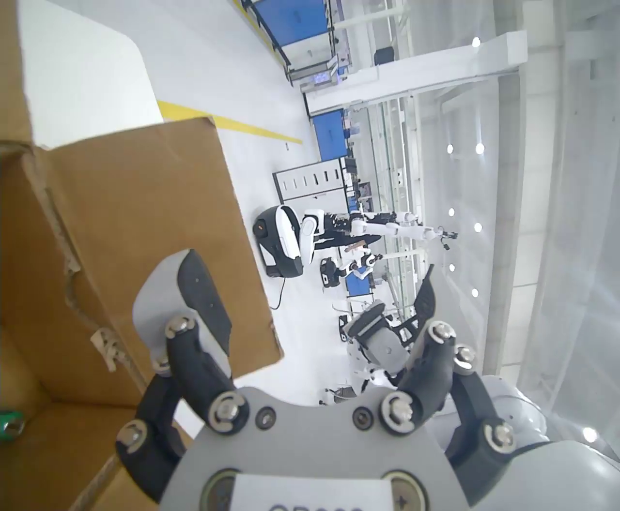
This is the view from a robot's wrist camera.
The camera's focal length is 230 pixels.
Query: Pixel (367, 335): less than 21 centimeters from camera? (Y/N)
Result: N
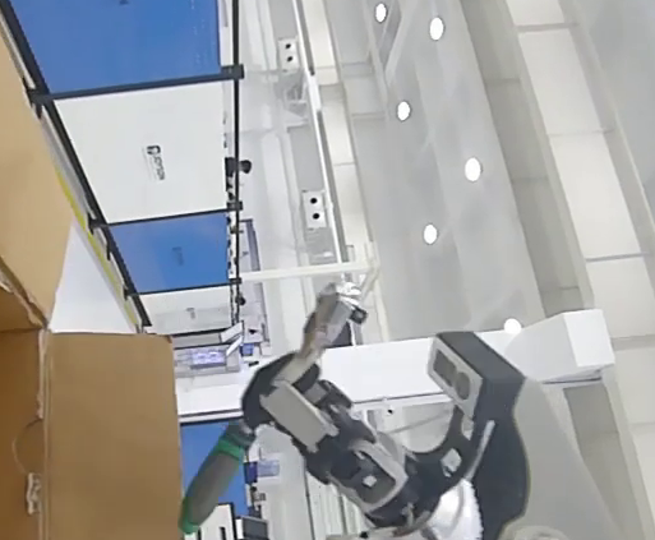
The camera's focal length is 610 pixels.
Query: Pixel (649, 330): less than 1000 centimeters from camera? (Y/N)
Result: Y
